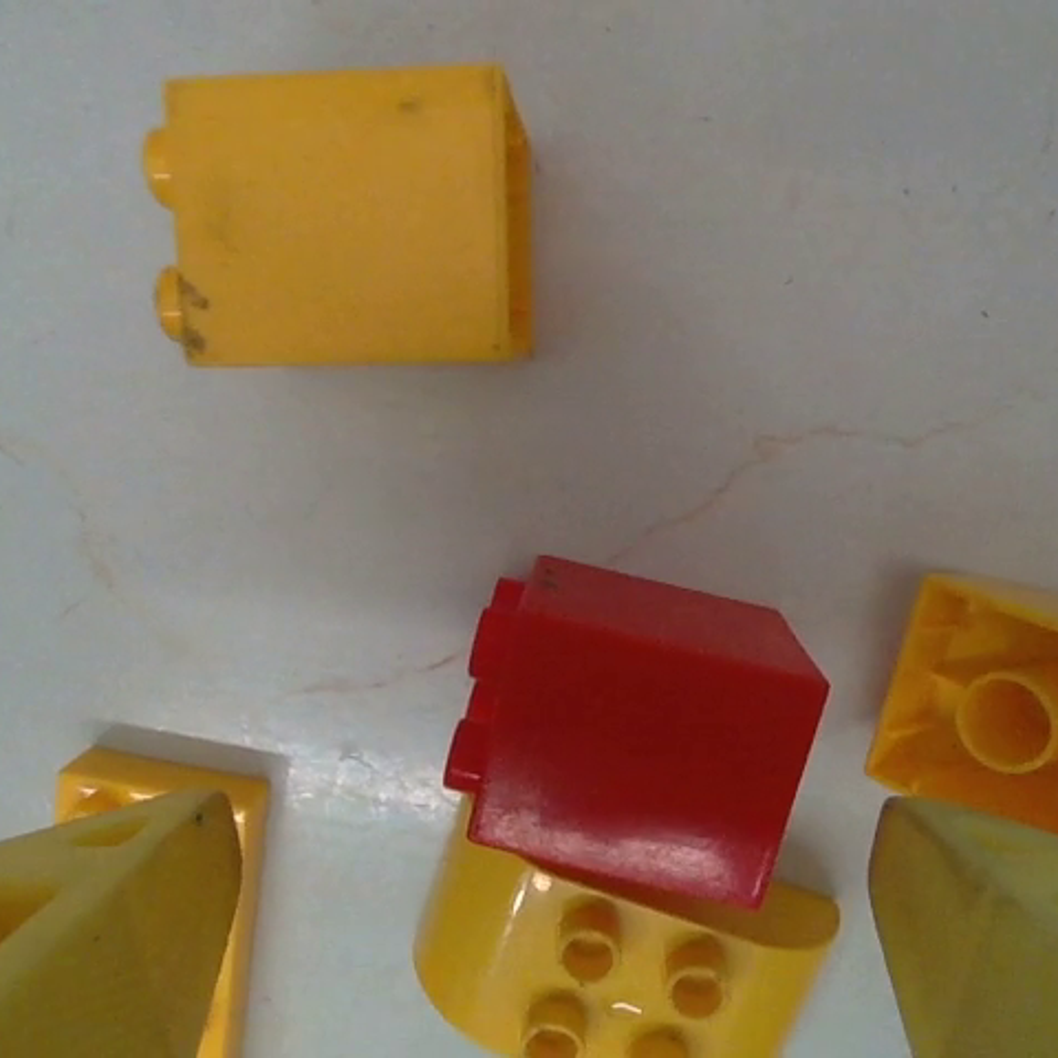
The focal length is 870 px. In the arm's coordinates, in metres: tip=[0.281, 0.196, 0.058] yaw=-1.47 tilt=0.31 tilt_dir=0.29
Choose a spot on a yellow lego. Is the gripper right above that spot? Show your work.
Yellow lego: at (541, 964)
Going straight down, the gripper lands at: (562, 787)
Gap right in the picture ≈ -0.003 m
Gap up in the picture ≈ -0.034 m
Picture right, in the arm's axes = (cos(yaw), sin(yaw)) = (cos(-1.47), sin(-1.47)) = (0.101, -0.995)
Picture up, in the arm's axes = (-sin(yaw), cos(yaw)) = (0.995, 0.101)
Move = gap right · picture right + gap up · picture up = -0.003 · (0.101, -0.995) + (-0.034) · (0.995, 0.101) = (-0.034, 0.000) m
Goal = tip + move = (0.281, 0.196) + (-0.034, 0.000) = (0.247, 0.196) m
Length of the move = √((-0.034)² + 0.000²) = 0.034 m
Lined up (within 0.02 m)? 0.034 ≥ 0.02, so no
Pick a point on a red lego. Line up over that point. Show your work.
Red lego: at (633, 737)
Going straight down, the gripper lands at: (562, 787)
Gap right in the picture ≈ 0.009 m
Gap up in the picture ≈ 0.007 m
Picture right, in the arm's axes = (cos(yaw), sin(yaw)) = (cos(-1.47), sin(-1.47)) = (0.101, -0.995)
Picture up, in the arm's axes = (-sin(yaw), cos(yaw)) = (0.995, 0.101)
Move = gap right · picture right + gap up · picture up = 0.009 · (0.101, -0.995) + 0.007 · (0.995, 0.101) = (0.008, -0.008) m
Goal = tip + move = (0.281, 0.196) + (0.008, -0.008) = (0.289, 0.188) m
Length of the move = √(0.008² + (-0.008)²) = 0.011 m
Lined up already (within 0.02 m)? 0.011 < 0.02, so yes
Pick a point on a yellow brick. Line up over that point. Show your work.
Yellow brick: at (104, 781)
Going straight down, the gripper lands at: (562, 787)
Gap right in the picture ≈ -0.074 m
Gap up in the picture ≈ -0.014 m
Picture right, in the arm's axes = (cos(yaw), sin(yaw)) = (cos(-1.47), sin(-1.47)) = (0.101, -0.995)
Picture up, in the arm's axes = (-sin(yaw), cos(yaw)) = (0.995, 0.101)
Move = gap right · picture right + gap up · picture up = -0.074 · (0.101, -0.995) + (-0.014) · (0.995, 0.101) = (-0.021, 0.072) m
Goal = tip + move = (0.281, 0.196) + (-0.021, 0.072) = (0.260, 0.268) m
Length of the move = √((-0.021)² + 0.072²) = 0.075 m
Lined up already (within 0.02 m)? 0.075 ≥ 0.02, so no
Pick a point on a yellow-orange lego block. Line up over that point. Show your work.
Yellow-orange lego block: at (351, 208)
Going straight down, the gripper lands at: (562, 787)
Gap right in the picture ≈ -0.024 m
Gap up in the picture ≈ 0.068 m
Picture right, in the arm's axes = (cos(yaw), sin(yaw)) = (cos(-1.47), sin(-1.47)) = (0.101, -0.995)
Picture up, in the arm's axes = (-sin(yaw), cos(yaw)) = (0.995, 0.101)
Move = gap right · picture right + gap up · picture up = -0.024 · (0.101, -0.995) + 0.068 · (0.995, 0.101) = (0.065, 0.031) m
Goal = tip + move = (0.281, 0.196) + (0.065, 0.031) = (0.346, 0.227) m
Length of the move = √(0.065² + 0.031²) = 0.072 m
Lined up already (within 0.02 m)? 0.072 ≥ 0.02, so no
